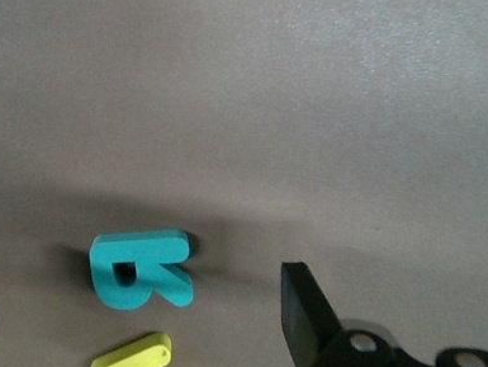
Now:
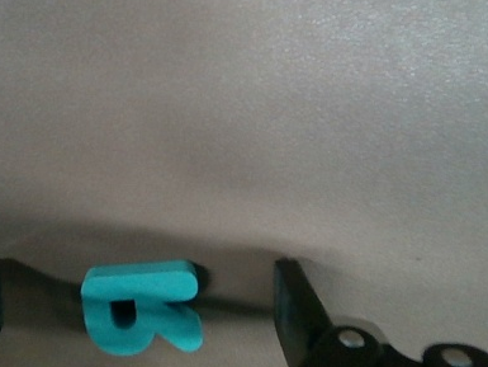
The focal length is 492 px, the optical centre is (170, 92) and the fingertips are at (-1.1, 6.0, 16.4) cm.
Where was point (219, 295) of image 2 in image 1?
[208, 258]
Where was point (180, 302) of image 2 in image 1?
[174, 264]
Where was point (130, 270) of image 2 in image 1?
[131, 236]
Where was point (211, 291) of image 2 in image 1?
[200, 255]
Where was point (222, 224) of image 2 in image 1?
[210, 197]
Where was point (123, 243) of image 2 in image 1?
[124, 212]
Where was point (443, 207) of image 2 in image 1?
[398, 184]
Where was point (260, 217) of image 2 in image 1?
[243, 192]
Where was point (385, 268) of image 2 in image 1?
[351, 237]
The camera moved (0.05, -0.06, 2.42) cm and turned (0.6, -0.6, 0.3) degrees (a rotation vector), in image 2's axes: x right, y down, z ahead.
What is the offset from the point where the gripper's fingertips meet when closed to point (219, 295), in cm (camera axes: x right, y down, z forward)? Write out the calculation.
In image 1: (208, 258)
Lens distortion: small
Corrected for the turn = (208, 258) rotated by (-0.6, 0.6, -0.3) degrees = (214, 264)
Disparity in y = 264 − 295 = -31 px
Pixels from centre = 264 − 92 = 172 px
Depth = (focal length × move down − pixels from centre × move ahead) ÷ disparity = (492 × (-0.06) − 172 × 2.42) ÷ (-31) = (-29.52 − 416.24) ÷ (-31) = -445.76 ÷ (-31) = 14.4 cm
Right of the camera = (x − centre x) × depth ÷ focal length = (219 − 170) × 14.4 ÷ 492 = 1.4 cm
Down from the camera = (y − centre y) × depth ÷ focal length = (295 − 92) × 14.4 ÷ 492 = 5.9 cm
From the fingertips = (right, down, depth) − fingertips = (1.4, 5.9, 14.4) − (-1.1, 6.0, 16.4) = (2.5, -0.1, -2.0) cm
Between the fingers? maybe
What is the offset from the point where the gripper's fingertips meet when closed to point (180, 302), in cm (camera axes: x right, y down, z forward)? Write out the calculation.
In image 1: (174, 264)
Lens distortion: small
Corrected for the turn = (174, 264) rotated by (-0.6, 0.6, -0.3) degrees = (180, 270)
Disparity in y = 270 − 302 = -32 px
Pixels from centre = 270 − 92 = 178 px
Depth = (focal length × move down − pixels from centre × move ahead) ÷ disparity = (492 × (-0.06) − 178 × 2.42) ÷ (-32) = (-29.52 − 430.76) ÷ (-32) = -460.28 ÷ (-32) = 14.4 cm
Right of the camera = (x − centre x) × depth ÷ focal length = (180 − 170) × 14.4 ÷ 492 = 0.3 cm
Down from the camera = (y − centre y) × depth ÷ focal length = (302 − 92) × 14.4 ÷ 492 = 6.1 cm
From the fingertips = (right, down, depth) − fingertips = (0.3, 6.1, 14.4) − (-1.1, 6.0, 16.4) = (1.4, 0.1, -2.0) cm
Between the fingers? yes
